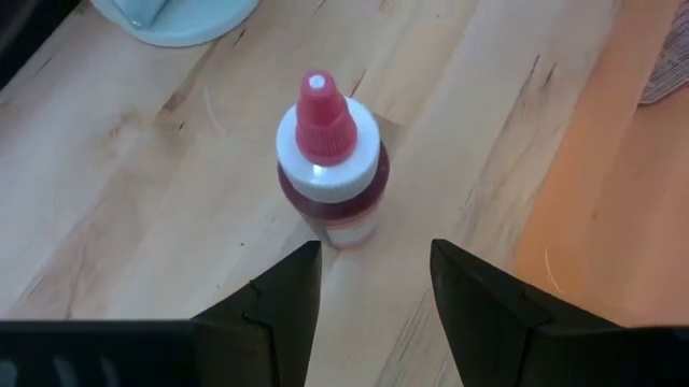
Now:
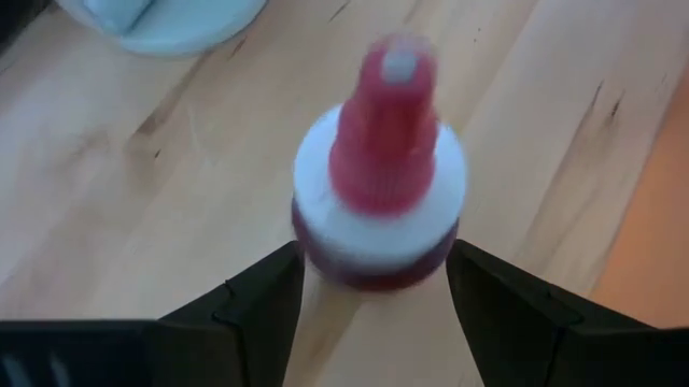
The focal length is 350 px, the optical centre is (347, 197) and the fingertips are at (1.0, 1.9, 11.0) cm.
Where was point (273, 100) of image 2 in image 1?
[272, 79]
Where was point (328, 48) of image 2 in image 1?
[314, 35]
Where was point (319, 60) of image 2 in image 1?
[306, 45]
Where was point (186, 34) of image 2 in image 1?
[197, 27]
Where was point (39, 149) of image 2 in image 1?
[83, 127]
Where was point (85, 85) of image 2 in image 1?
[115, 72]
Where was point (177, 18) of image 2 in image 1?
[187, 15]
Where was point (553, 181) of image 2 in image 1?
[499, 136]
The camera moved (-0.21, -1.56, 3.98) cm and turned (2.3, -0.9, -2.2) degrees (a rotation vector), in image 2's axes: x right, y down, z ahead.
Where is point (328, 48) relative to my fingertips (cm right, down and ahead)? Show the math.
Match in image 1: (314, 35)
Lens distortion: small
With the camera's turn undone = (314, 35) rotated by (-2.3, 0.9, 2.2) degrees = (326, 51)
Shift in y = 51 - 48 = 3 px, too small to triangulate
Depth by eye ≈ 17.5 cm
Right of the camera = (x - centre x) × depth / focal length = (328 - 347) × 17.5 / 350 = -0.9 cm
Down from the camera = (y - centre y) × depth / focal length = (48 - 197) × 17.5 / 350 = -7.5 cm
Offset = (right, down, depth) - fingertips = (-0.9, -7.5, 17.5) - (1.0, 1.9, 11.0) = (-1.9, -9.4, 6.5) cm
Is that point where the fingertips would close? no
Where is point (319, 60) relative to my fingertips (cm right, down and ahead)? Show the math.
Match in image 1: (306, 45)
Lens distortion: small
With the camera's turn undone = (306, 45) rotated by (-2.3, 0.9, 2.2) degrees = (318, 60)
Shift in x = 318 - 319 = -1 px, too small to triangulate
Depth by eye ≈ 17.3 cm
Right of the camera = (x - centre x) × depth / focal length = (319 - 347) × 17.3 / 350 = -1.4 cm
Down from the camera = (y - centre y) × depth / focal length = (60 - 197) × 17.3 / 350 = -6.8 cm
Offset = (right, down, depth) - fingertips = (-1.4, -6.8, 17.3) - (1.0, 1.9, 11.0) = (-2.4, -8.7, 6.3) cm
Is that point where the fingertips would close? no
